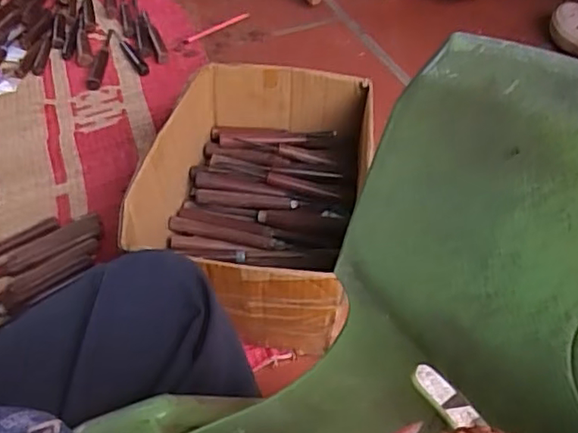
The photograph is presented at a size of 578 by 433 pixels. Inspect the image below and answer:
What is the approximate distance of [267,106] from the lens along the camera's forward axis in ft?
2.67

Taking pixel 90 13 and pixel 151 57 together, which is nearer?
pixel 151 57

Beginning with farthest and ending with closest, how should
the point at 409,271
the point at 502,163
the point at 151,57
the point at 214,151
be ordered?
the point at 151,57 > the point at 214,151 > the point at 409,271 > the point at 502,163

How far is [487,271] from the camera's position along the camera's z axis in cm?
24.7

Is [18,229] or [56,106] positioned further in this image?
[56,106]

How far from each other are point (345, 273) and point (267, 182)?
0.45 metres

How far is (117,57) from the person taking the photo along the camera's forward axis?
1.02 meters

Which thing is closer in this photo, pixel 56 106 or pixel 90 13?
pixel 56 106

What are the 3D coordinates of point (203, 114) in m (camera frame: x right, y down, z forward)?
(-0.115, -0.137, 0.794)

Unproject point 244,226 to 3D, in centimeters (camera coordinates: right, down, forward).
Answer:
(-5.5, 1.3, 72.4)

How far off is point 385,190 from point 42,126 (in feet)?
2.56

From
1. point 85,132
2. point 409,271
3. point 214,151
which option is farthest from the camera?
point 85,132

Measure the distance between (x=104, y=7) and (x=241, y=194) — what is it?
58.4cm

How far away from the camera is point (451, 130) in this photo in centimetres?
23.5

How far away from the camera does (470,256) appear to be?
0.826 feet

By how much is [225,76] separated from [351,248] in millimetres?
529

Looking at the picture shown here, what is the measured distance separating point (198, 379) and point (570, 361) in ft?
0.94

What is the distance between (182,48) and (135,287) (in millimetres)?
691

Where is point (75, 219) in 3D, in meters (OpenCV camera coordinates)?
(-0.285, 0.005, 0.786)

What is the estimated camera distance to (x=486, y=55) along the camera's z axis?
0.22m

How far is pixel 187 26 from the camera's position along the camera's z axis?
1105mm

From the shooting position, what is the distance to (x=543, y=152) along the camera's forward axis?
20.9 cm

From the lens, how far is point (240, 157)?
78.9 cm
